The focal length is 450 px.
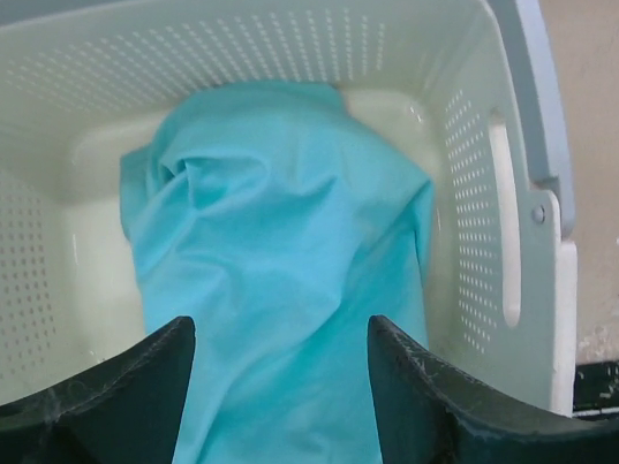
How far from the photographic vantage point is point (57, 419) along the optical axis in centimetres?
6.5

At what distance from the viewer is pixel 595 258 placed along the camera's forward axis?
0.37m

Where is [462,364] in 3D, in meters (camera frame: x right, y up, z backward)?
(0.113, -0.098, -0.326)

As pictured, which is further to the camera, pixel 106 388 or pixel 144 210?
pixel 144 210

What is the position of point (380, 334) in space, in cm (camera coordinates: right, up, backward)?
(1.9, -2.8, -12.1)

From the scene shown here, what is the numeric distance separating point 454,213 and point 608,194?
0.444 ft

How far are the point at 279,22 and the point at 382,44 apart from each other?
0.07 metres

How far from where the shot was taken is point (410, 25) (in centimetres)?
25.8

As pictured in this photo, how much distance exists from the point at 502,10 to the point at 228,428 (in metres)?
0.25

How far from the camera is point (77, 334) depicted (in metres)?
0.40

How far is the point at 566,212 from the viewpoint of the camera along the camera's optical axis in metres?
0.19

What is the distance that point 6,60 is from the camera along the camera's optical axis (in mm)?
268

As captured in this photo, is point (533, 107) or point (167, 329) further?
point (533, 107)

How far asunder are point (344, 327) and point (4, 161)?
29.0cm

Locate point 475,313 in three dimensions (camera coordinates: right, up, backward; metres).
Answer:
(0.113, -0.056, -0.303)

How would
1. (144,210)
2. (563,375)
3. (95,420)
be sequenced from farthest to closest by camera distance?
1. (144,210)
2. (563,375)
3. (95,420)

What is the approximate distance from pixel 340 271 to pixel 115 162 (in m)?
0.24

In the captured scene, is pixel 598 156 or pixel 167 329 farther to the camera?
pixel 598 156

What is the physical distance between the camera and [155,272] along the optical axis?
31.4cm

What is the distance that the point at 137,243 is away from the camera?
329 millimetres

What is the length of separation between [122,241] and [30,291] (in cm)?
8.5

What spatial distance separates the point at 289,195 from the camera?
11.31 inches

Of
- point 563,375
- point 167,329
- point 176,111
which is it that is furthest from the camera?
point 176,111
